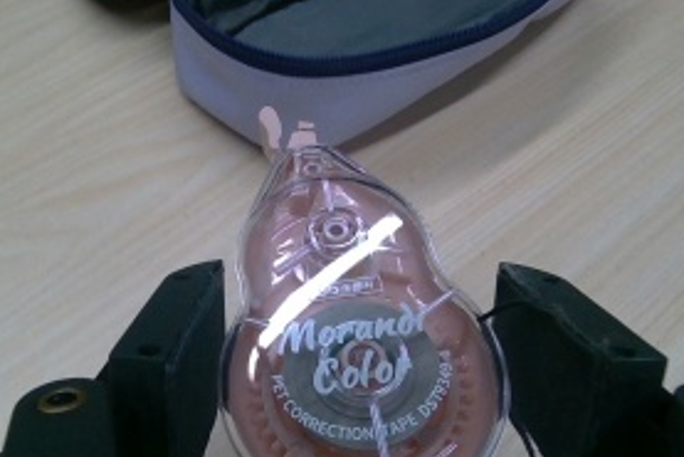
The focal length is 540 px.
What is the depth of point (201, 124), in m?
0.231
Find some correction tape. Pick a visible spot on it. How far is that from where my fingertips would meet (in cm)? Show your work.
Where the fingertips would meet: pixel (362, 312), depth ≈ 11.4 cm
Correction tape: pixel (364, 391), depth ≈ 8.5 cm
Forward = object depth - fingertip depth = 8.5 - 11.4 = -2.9 cm
Right of the fingertips ≈ -0.2 cm
Down from the fingertips ≈ 1.1 cm
Straight-line distance = √(forward² + right² + down²) = √((-2.9)² + (-0.2)² + 1.1²) = 3.1 cm
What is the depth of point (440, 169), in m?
0.215
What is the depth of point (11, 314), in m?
0.181
